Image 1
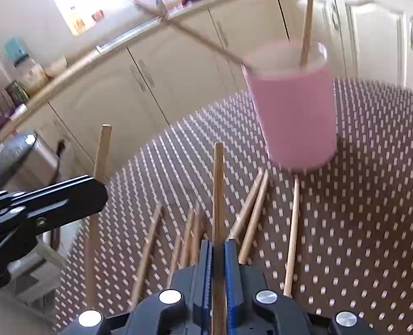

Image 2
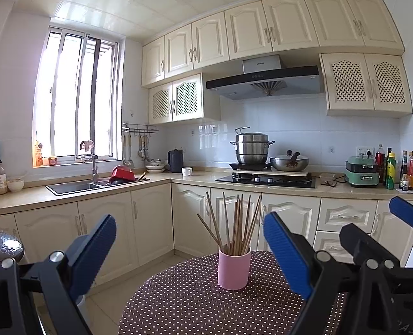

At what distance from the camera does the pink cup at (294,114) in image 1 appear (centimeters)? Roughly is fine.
About 21 cm.
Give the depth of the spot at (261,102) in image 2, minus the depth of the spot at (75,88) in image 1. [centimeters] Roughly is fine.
78 cm.
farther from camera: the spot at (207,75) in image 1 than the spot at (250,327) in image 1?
Yes.
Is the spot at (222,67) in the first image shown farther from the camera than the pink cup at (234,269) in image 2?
Yes.
